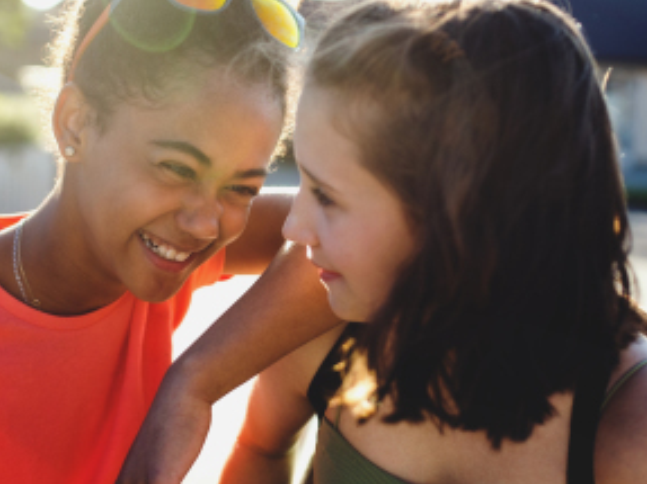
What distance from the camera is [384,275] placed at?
132 cm

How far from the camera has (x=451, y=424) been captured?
137cm

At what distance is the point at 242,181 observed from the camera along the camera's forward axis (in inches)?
62.5

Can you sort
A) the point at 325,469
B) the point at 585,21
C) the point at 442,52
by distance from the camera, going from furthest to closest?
the point at 585,21 → the point at 325,469 → the point at 442,52

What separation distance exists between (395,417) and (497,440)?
0.51ft

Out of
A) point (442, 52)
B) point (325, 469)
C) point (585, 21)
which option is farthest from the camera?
point (585, 21)

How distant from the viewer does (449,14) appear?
1.24 meters

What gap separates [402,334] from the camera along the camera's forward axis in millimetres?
1327

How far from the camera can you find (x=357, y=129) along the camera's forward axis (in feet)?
4.17

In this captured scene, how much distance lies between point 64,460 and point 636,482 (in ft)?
2.97

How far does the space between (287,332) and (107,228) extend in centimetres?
35

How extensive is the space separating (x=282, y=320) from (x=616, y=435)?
22.3 inches

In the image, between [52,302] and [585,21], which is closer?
[52,302]

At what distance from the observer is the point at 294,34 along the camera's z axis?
162 centimetres

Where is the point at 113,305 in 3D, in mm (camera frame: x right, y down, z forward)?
(-372, 112, 1635)

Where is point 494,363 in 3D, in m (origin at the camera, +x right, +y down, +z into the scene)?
(0.24, 0.17, 1.30)

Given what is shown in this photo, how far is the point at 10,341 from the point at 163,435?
31cm

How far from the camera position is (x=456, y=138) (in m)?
1.23

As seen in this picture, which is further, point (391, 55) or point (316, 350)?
point (316, 350)

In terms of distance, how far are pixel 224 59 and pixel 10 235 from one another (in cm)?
49

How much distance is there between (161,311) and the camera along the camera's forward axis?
1762 mm

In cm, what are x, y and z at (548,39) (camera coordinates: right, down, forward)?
(29, -26, 124)

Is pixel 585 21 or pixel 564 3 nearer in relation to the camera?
pixel 564 3
